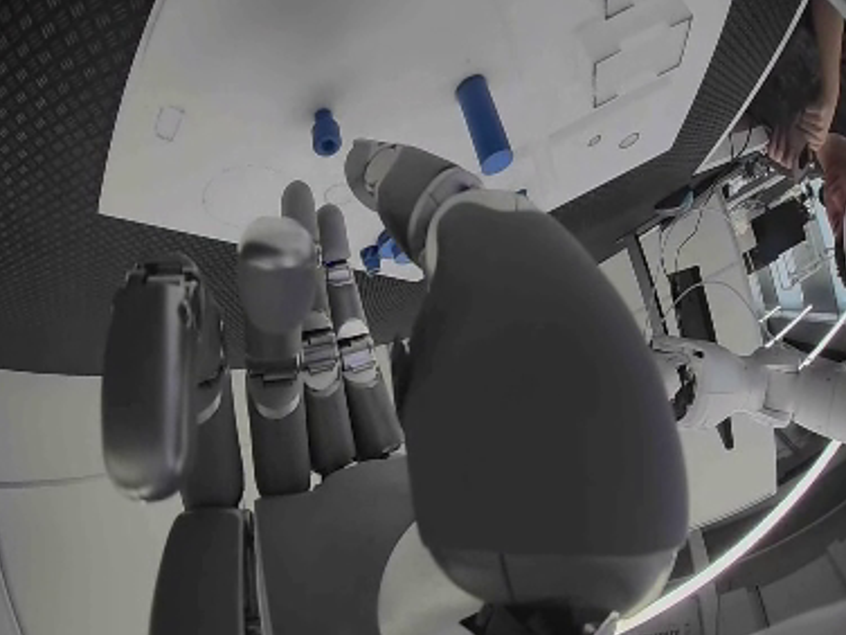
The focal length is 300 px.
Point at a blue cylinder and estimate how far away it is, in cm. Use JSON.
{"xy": [484, 124], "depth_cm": 12.9}
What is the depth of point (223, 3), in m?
0.078
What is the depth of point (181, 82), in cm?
9.6
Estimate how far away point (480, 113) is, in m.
0.131
